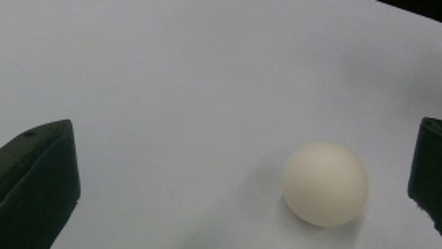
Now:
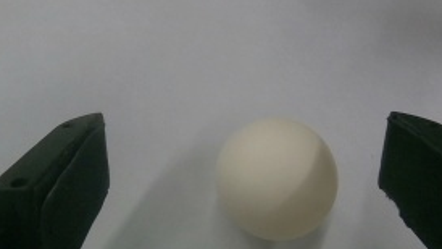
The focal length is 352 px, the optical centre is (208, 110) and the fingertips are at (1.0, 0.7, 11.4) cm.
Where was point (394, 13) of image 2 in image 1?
[412, 87]
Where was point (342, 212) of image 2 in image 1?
[371, 219]
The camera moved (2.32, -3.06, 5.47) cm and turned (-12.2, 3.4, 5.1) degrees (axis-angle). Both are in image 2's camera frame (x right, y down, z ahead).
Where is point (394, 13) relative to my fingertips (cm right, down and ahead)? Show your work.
Same point in image 1: (412, 87)
Lens distortion: small
With the camera's turn undone = (412, 87) rotated by (12.2, -3.4, -5.1) degrees = (387, -6)
Parallax in y = -6 - 13 = -19 px
Pixels from centre = -6 - 110 = -116 px
Depth = (focal length * move down - pixels from centre * move ahead) / parallax = (352 * (-3.06) - (-116) * 5.47) / (-19) = (-1077.12 - (-634.52)) / (-19) = -442.6 / (-19) = 23.3 cm
Right of the camera = (x - centre x) * depth / focal length = (394 - 208) * 23.3 / 352 = 12.3 cm
Down from the camera = (y - centre y) * depth / focal length = (13 - 110) * 23.3 / 352 = -6.4 cm
From the fingertips = (right, down, depth) - fingertips = (12.3, -6.4, 23.3) - (1.0, 0.7, 11.4) = (11.3, -7.1, 11.9) cm
Would the fingertips close on that exact spot? no
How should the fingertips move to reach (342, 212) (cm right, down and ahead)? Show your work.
Same point in image 1: (371, 219)
Lens distortion: small
With the camera's turn undone = (371, 219) rotated by (12.2, -3.4, -5.1) degrees = (346, 126)
Parallax in y = 126 - 212 = -86 px
Pixels from centre = 126 - 110 = 16 px
Depth = (focal length * move down - pixels from centre * move ahead) / parallax = (352 * (-3.06) - 16 * 5.47) / (-86) = (-1077.12 - 87.52) / (-86) = -1164.64 / (-86) = 13.5 cm
Right of the camera = (x - centre x) * depth / focal length = (342 - 208) * 13.5 / 352 = 5.1 cm
Down from the camera = (y - centre y) * depth / focal length = (212 - 110) * 13.5 / 352 = 3.9 cm
From the fingertips = (right, down, depth) - fingertips = (5.1, 3.9, 13.5) - (1.0, 0.7, 11.4) = (4.1, 3.2, 2.1) cm
Would the fingertips close on that exact spot? no
